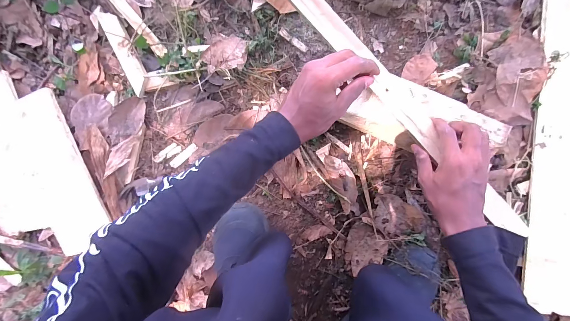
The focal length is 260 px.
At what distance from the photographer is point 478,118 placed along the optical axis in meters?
0.391

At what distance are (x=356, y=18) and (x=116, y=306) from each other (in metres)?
0.514

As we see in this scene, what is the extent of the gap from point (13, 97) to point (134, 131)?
0.749 ft

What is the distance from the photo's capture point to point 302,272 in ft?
1.705

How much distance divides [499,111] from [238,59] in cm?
43.2

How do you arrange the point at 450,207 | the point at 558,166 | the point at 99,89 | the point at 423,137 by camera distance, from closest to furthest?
the point at 450,207 → the point at 423,137 → the point at 558,166 → the point at 99,89

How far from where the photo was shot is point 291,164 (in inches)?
19.38

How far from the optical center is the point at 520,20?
1.351ft

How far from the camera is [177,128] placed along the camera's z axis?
1.636ft

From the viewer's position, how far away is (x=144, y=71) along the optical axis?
1.599ft

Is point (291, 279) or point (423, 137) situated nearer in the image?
point (423, 137)

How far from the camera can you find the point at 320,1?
1.290 feet

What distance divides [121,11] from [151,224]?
0.419 meters

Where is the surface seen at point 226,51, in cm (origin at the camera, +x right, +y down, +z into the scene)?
(-9.6, -18.0, 44.0)

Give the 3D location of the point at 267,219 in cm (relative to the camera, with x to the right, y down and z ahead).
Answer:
(-3.4, 11.3, 51.4)

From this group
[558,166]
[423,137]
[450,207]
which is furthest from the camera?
[558,166]

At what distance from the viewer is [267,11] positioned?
1.480ft

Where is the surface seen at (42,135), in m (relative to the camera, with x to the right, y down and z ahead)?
(-0.447, -0.046, 0.498)

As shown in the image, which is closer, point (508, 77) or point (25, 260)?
point (508, 77)

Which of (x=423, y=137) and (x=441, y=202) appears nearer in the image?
(x=441, y=202)

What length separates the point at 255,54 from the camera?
0.463m

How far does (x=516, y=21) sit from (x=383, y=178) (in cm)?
32.4

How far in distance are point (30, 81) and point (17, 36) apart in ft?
0.276
